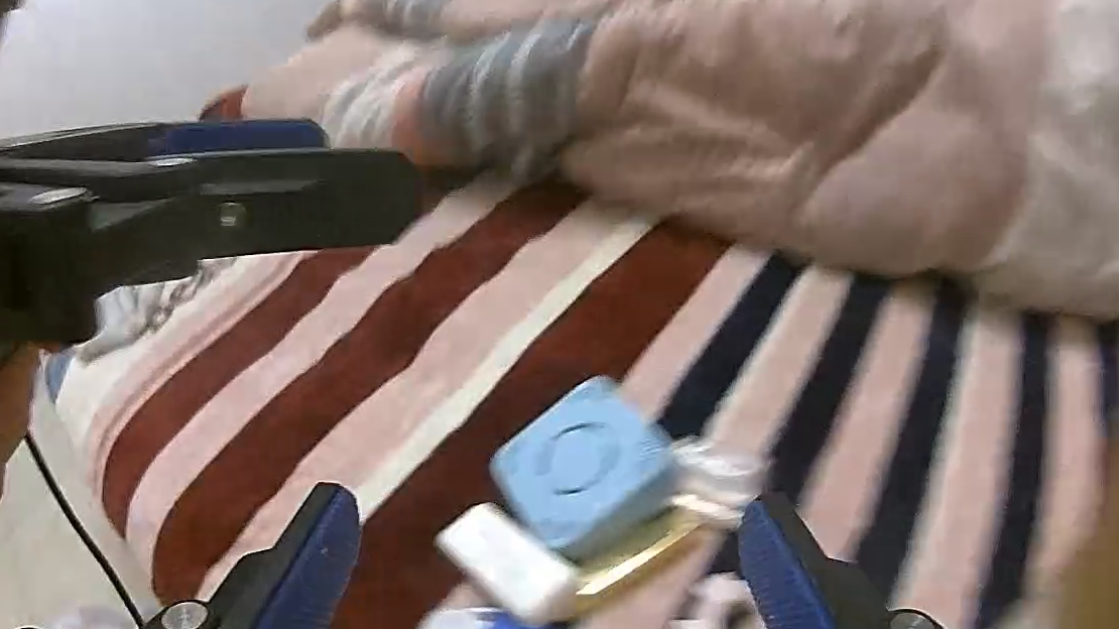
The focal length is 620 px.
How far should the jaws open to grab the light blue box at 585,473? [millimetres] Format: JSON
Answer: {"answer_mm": 81}
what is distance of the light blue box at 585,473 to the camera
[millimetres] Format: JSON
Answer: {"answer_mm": 307}
